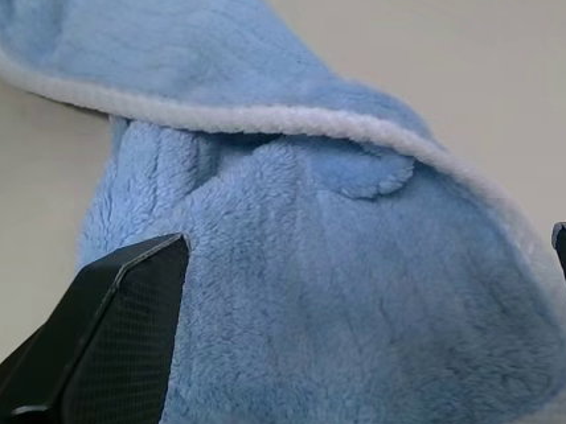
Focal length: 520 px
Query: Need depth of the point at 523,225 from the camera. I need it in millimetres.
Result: 159 millimetres
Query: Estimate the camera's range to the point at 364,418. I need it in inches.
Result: 5.0 inches
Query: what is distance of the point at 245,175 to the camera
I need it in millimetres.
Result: 162 millimetres
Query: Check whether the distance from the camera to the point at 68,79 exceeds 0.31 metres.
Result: no
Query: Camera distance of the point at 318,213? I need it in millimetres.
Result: 160 millimetres
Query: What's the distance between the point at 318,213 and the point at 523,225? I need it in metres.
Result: 0.065 metres
